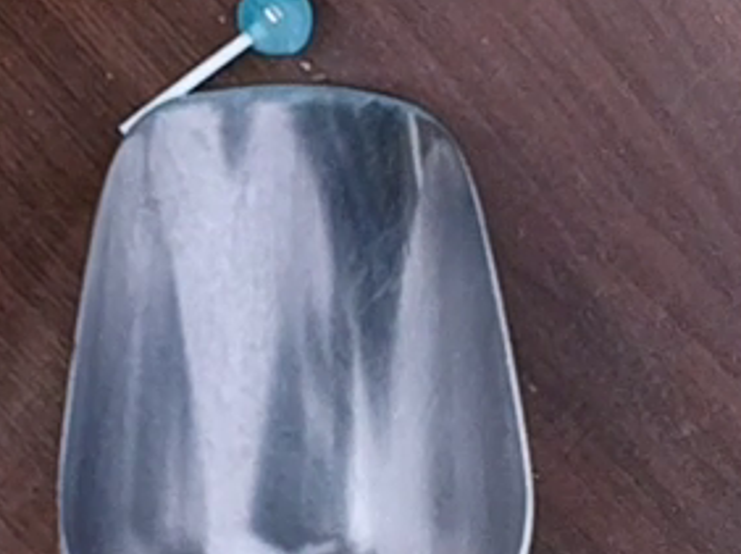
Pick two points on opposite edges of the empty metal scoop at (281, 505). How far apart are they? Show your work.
Actual span ≈ 5.7 cm
Endpoints: (61, 505), (529, 505)
Span in the image = 529 - 61 = 468 px
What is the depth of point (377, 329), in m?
0.13
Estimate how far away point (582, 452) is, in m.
0.19
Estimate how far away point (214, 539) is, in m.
0.11
